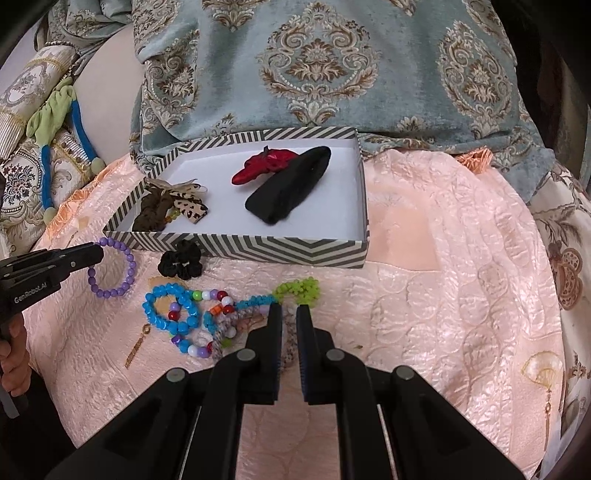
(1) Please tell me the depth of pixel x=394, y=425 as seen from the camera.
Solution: ~0.051 m
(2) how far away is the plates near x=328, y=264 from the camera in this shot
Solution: I don't see any plates in this image.
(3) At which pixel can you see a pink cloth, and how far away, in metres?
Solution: x=443, y=277, 0.167 m
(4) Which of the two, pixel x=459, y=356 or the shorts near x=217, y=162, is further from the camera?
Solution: I can't spot any shorts.
